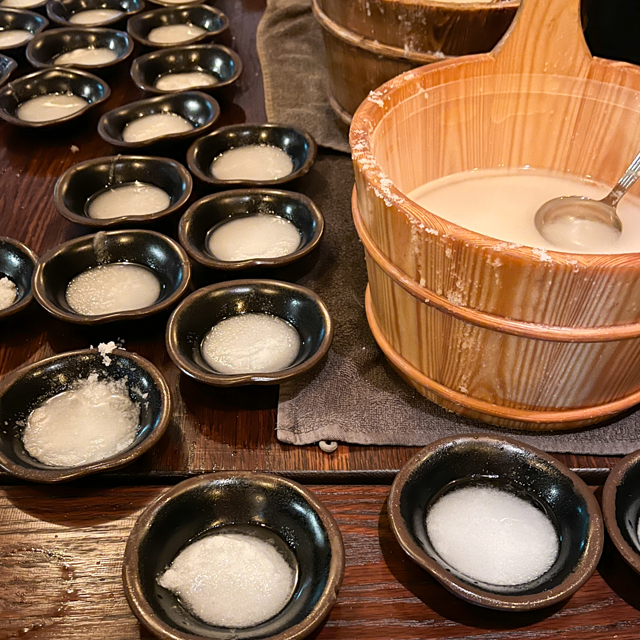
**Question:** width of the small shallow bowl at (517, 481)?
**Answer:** About 0.096 m.

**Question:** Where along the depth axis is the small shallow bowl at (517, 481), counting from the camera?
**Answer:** About 0.449 m.

